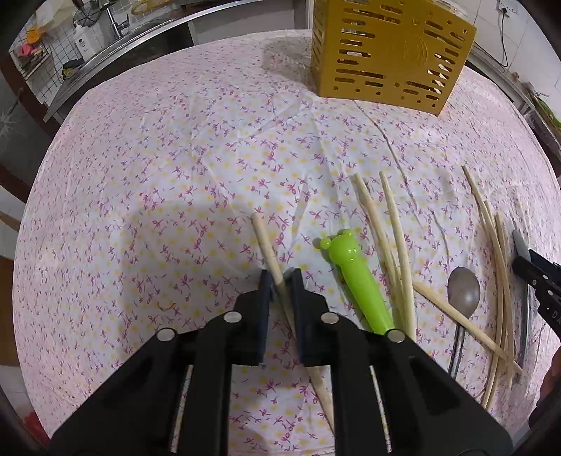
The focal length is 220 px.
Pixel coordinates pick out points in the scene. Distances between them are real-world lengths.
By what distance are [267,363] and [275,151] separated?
14.4 cm

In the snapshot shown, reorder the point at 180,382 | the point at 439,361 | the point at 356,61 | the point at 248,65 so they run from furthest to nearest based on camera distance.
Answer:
the point at 248,65 → the point at 356,61 → the point at 439,361 → the point at 180,382

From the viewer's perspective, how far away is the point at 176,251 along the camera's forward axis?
0.130 m

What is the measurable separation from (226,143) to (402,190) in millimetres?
141

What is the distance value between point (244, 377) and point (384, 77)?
0.866ft

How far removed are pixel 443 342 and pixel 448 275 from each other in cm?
4.9

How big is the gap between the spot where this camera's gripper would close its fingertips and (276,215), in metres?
0.041

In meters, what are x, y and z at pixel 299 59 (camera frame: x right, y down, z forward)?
(0.024, -0.203, 0.211)

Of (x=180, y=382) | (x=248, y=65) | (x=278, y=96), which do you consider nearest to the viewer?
(x=180, y=382)

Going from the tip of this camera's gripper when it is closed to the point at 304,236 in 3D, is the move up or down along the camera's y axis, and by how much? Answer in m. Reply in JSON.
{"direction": "up", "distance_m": 0.027}

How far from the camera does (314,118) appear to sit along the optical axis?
0.558ft

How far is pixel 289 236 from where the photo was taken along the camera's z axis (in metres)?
0.133

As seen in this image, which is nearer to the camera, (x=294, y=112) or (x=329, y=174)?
(x=329, y=174)

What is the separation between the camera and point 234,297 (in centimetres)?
12.0

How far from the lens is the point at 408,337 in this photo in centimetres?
6.2

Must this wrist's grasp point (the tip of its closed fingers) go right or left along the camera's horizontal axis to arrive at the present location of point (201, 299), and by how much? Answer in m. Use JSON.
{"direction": "left", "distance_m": 0.048}

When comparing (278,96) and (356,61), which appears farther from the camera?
(278,96)

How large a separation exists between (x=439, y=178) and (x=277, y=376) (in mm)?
193

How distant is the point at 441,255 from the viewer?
4.87 inches

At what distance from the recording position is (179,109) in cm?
18.2

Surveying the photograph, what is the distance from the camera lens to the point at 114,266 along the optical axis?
4.97 inches

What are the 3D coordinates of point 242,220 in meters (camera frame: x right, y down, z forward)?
(-0.024, -0.002, 0.137)

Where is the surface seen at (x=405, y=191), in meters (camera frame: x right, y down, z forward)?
(0.094, -0.024, 0.142)

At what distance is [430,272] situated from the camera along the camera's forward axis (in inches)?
4.73

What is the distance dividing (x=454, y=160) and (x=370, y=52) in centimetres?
12.9

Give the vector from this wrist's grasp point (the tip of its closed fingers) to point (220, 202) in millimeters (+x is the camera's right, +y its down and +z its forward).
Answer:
(-40, -49, 12)
